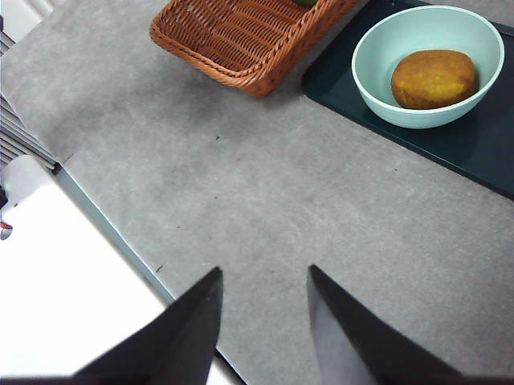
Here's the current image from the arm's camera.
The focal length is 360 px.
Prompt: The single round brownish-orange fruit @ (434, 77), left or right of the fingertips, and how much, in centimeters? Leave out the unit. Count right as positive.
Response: 14.4

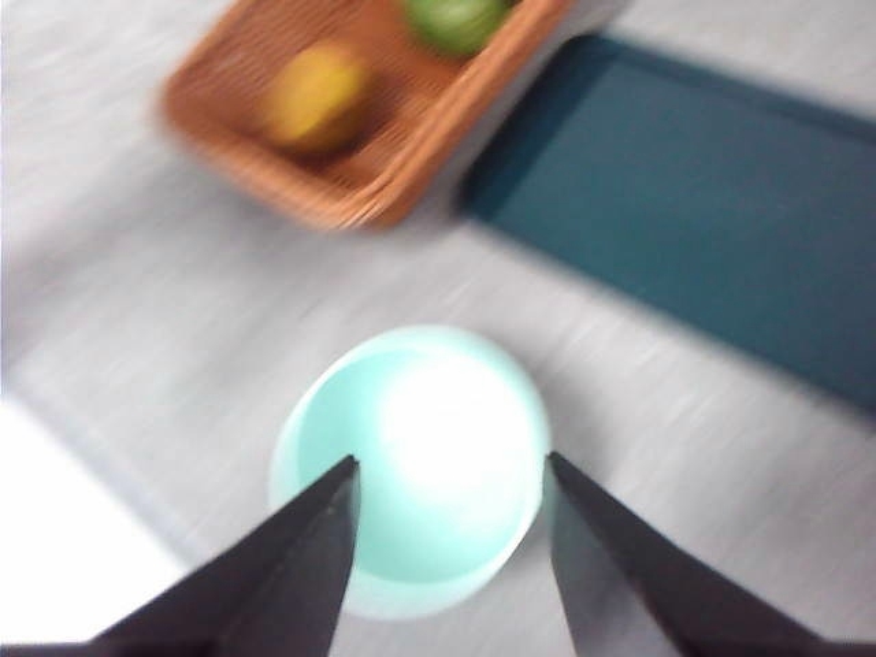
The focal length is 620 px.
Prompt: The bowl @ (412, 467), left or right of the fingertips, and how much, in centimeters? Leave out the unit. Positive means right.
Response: -2.0

